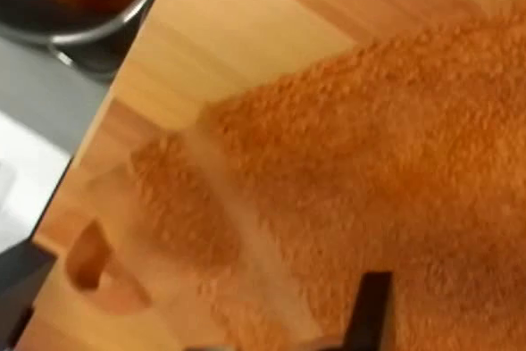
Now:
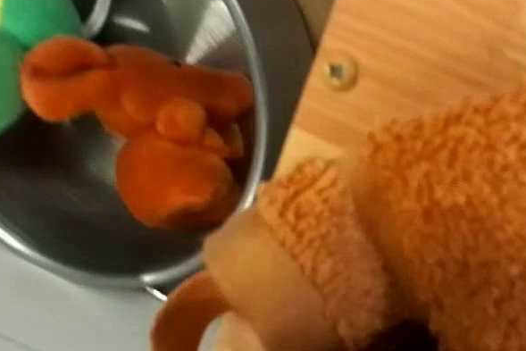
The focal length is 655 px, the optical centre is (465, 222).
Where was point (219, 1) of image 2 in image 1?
out of view
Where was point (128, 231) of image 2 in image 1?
[38, 1]
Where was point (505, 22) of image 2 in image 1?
out of view
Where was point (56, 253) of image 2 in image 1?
out of view
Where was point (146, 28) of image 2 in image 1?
out of view
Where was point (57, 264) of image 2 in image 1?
out of view
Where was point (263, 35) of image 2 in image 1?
out of view
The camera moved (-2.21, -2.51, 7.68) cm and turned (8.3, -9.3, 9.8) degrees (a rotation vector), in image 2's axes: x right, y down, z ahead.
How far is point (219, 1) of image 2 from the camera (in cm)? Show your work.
Same point in image 1: out of view, so can't triangulate
Estimated depth ≈ 23.5 cm
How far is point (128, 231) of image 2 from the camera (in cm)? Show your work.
Same point in image 1: (38, 1)
Lens distortion: small
Corrected for the turn = (38, 1) rotated by (-8.3, 9.3, -9.8) degrees = (166, 174)
Shift in y = 174 − 231 = -57 px
Pixels from centre = 174 − 222 = -48 px
Depth = (focal length × move down − pixels from centre × move ahead) / shift = (655 × (-2.51) − (-48) × 7.68) / (-57) = (-1644.05 − (-368.64)) / (-57) = -1275.41 / (-57) = 22.4 cm
